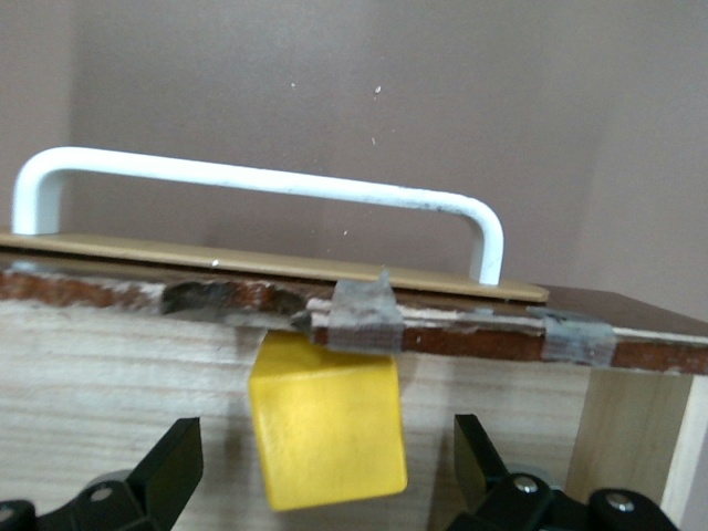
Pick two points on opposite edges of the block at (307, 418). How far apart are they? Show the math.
Actual size ≈ 4.8 cm
Edge pixels: (254, 424), (401, 409)
Apparent size = sqrt((401 - 254)^2 + (424 - 409)^2) = 148 px
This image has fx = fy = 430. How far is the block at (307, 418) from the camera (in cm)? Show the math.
Distance from the camera = focal length * actual size / apparent size = 430 * 4.8 / 148 = 13.9 cm
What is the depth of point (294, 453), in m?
0.139
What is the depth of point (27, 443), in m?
0.183
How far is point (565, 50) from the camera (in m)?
0.281
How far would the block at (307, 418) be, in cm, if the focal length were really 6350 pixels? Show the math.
Distance from the camera = focal length * actual size / apparent size = 6350 * 4.8 / 148 = 205.9 cm
